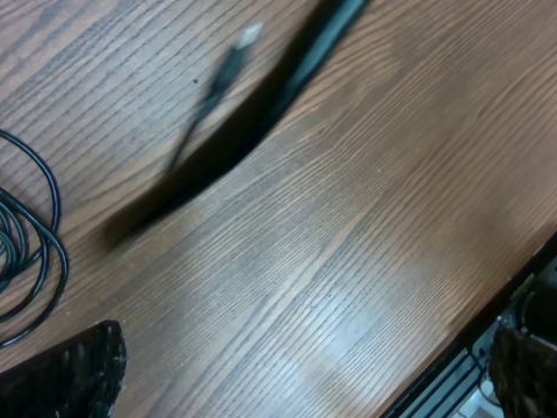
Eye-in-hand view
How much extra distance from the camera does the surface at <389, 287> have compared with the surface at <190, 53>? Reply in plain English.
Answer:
About 83 mm further away.
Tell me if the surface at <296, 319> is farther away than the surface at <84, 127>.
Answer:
Yes
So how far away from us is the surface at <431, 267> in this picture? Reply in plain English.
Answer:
Estimated at 411 mm.
